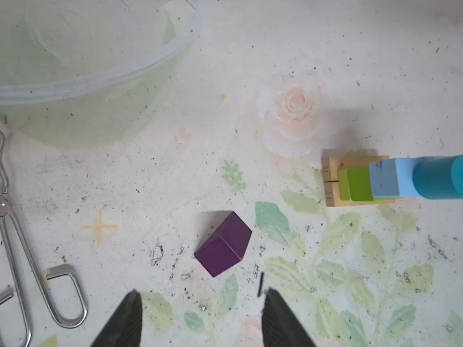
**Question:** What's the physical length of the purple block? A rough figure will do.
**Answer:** ~56 mm

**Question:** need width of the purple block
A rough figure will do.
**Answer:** ~34 mm

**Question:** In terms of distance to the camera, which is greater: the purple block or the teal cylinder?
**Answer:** the purple block

